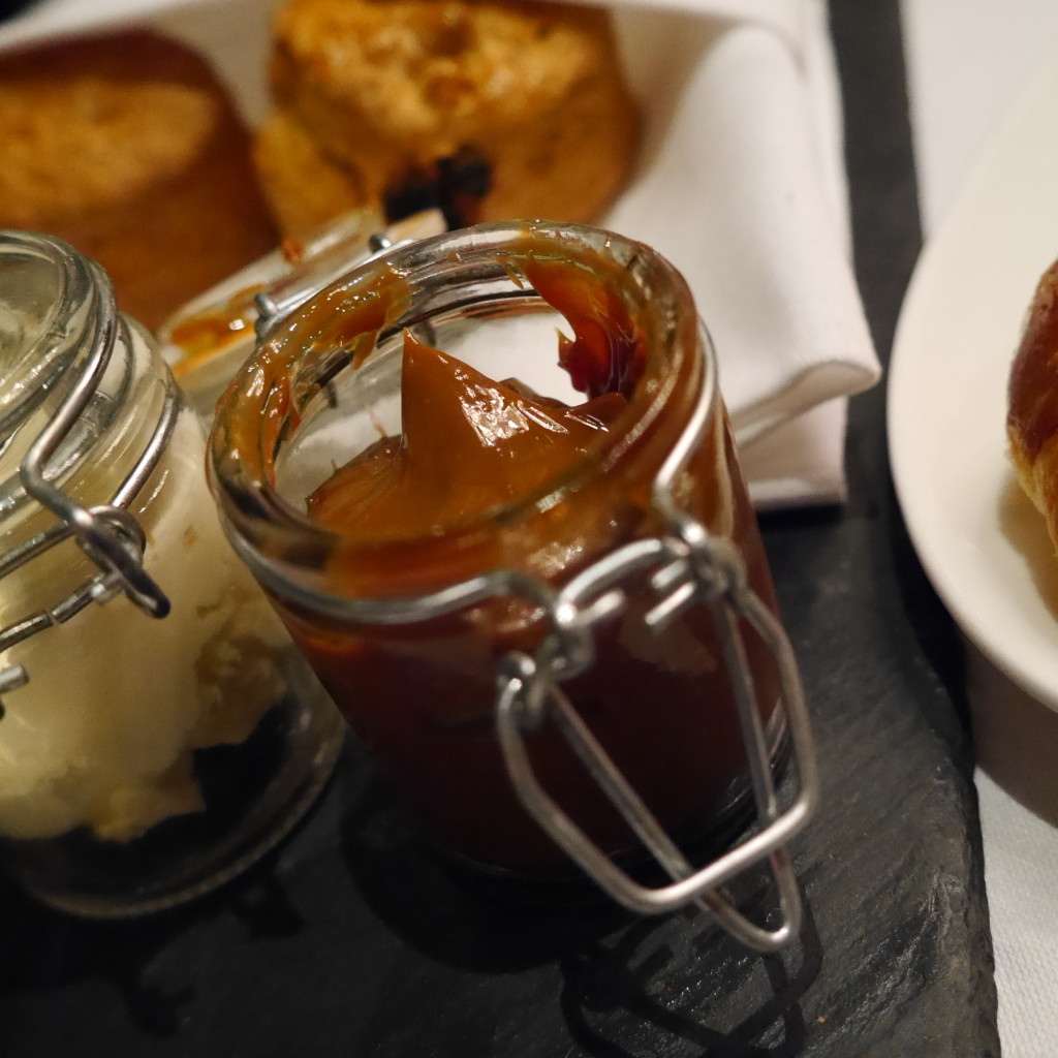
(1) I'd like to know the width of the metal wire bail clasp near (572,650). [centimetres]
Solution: 2.8
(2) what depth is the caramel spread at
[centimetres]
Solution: 16.6
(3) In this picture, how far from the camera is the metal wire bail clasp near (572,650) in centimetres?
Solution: 13.7
